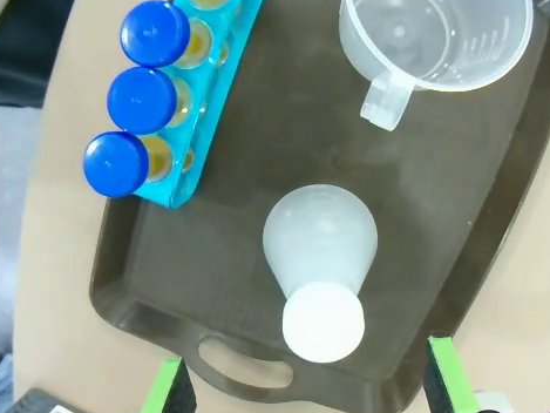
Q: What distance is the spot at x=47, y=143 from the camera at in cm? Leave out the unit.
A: 32.7
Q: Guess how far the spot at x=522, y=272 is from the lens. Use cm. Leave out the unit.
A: 31.8
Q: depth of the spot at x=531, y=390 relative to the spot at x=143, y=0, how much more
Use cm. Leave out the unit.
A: 5.1
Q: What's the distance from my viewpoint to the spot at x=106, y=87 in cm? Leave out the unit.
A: 31.2
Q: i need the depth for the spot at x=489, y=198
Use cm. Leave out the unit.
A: 30.0
